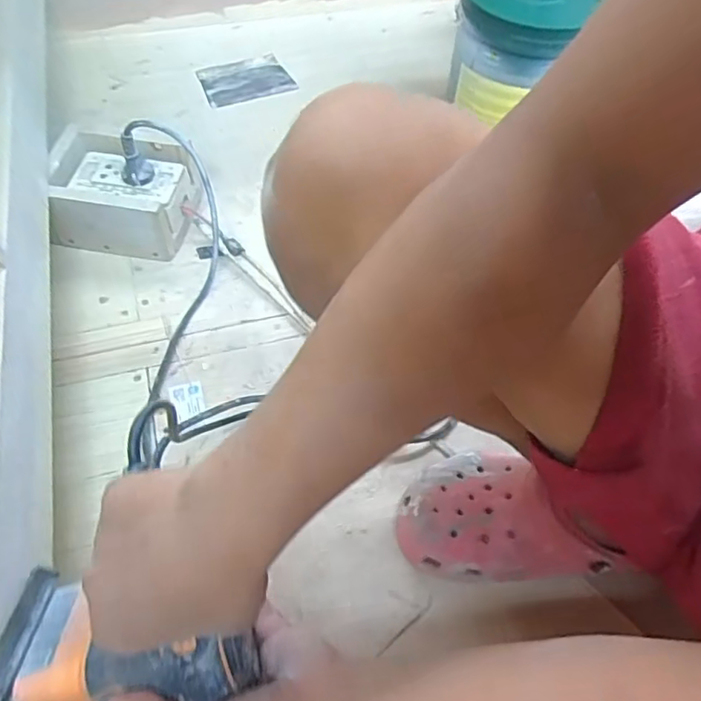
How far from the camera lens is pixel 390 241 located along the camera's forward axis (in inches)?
10.03

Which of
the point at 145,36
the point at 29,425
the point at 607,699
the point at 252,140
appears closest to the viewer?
the point at 607,699

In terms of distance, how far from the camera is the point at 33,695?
29.3 centimetres

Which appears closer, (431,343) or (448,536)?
(431,343)

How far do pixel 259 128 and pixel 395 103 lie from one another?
2.053ft

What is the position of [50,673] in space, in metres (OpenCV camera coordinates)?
(-0.154, 0.166, 0.298)

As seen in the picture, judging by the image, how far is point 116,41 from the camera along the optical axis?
934 mm

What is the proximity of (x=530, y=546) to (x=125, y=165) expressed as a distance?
57.2cm

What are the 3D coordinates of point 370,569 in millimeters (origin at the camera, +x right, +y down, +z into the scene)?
(17, 186, 492)

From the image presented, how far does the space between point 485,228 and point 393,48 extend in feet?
3.020

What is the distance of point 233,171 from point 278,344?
0.297m

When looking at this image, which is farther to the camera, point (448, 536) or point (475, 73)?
point (475, 73)

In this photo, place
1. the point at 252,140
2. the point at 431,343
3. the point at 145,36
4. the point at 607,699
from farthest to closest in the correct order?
the point at 145,36 → the point at 252,140 → the point at 607,699 → the point at 431,343

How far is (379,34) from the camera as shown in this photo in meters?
1.034

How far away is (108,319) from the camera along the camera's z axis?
25.02 inches

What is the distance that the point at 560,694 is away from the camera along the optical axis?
0.874 feet

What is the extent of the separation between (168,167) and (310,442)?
545 mm

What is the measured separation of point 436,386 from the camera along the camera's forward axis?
239mm

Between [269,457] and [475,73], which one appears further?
[475,73]

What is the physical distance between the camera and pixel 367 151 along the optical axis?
0.915 feet

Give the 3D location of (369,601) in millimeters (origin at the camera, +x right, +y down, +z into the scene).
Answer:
(16, 208, 482)

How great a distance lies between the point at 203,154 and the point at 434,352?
677 millimetres

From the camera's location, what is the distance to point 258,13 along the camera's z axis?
39.74 inches
